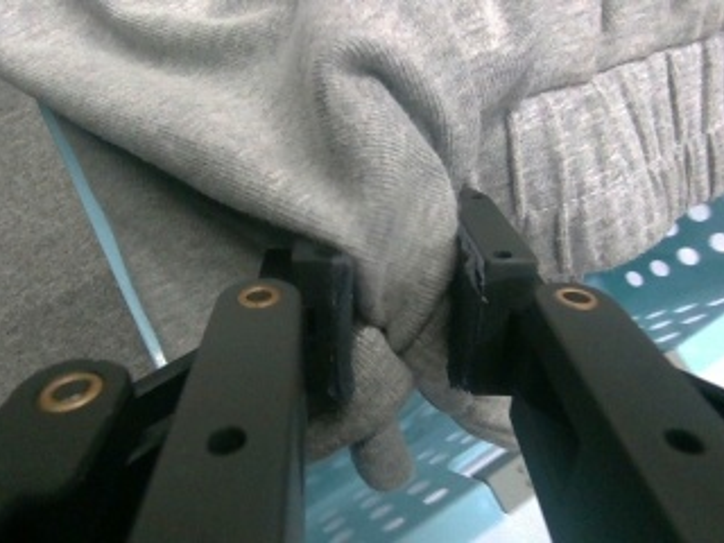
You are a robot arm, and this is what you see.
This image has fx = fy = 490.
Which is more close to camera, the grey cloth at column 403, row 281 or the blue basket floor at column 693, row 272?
the grey cloth
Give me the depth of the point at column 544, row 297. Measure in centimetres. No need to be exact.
8 cm
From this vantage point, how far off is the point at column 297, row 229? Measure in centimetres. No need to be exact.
9 cm
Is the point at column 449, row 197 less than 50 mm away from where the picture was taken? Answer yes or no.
no
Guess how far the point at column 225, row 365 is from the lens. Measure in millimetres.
63 mm
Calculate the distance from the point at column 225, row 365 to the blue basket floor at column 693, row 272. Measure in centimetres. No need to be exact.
21 cm
